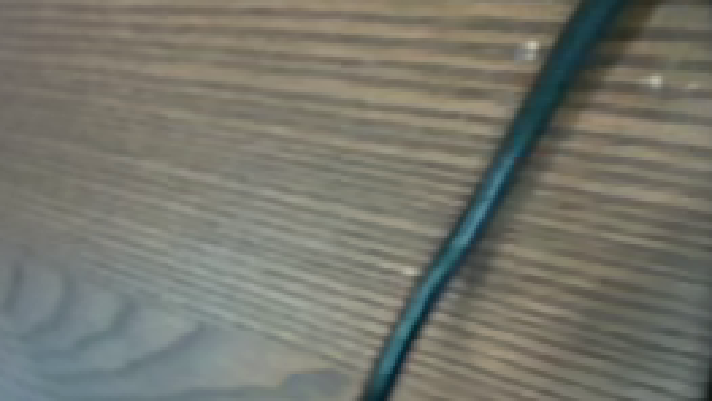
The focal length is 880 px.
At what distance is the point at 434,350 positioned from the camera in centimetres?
16.6

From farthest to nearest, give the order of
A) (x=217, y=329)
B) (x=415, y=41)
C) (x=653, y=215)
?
(x=217, y=329) > (x=415, y=41) > (x=653, y=215)

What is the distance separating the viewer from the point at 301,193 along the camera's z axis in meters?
0.180

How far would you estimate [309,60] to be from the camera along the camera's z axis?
0.545 feet

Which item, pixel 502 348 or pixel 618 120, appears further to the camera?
pixel 502 348

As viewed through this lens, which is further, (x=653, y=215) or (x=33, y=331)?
(x=33, y=331)

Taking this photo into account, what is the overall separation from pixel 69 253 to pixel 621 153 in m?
0.183

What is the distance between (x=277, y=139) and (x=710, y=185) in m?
0.090

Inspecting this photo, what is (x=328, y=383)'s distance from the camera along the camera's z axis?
194 mm

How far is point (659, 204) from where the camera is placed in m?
0.122

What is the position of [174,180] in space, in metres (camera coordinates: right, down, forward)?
(-0.040, -0.004, 0.211)

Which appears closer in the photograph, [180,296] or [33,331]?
[180,296]

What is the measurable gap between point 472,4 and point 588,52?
21 millimetres

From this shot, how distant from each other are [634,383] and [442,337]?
41mm

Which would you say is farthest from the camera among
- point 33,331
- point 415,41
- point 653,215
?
point 33,331

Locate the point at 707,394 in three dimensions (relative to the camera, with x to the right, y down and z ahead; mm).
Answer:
(53, 29, 125)

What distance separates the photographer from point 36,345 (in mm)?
304

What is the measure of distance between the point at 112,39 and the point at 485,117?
0.103m

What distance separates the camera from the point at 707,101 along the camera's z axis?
113 mm

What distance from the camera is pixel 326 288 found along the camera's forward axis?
0.184 metres

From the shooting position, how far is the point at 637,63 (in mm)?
119

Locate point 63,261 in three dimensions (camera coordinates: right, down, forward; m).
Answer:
(-0.081, 0.018, 0.267)
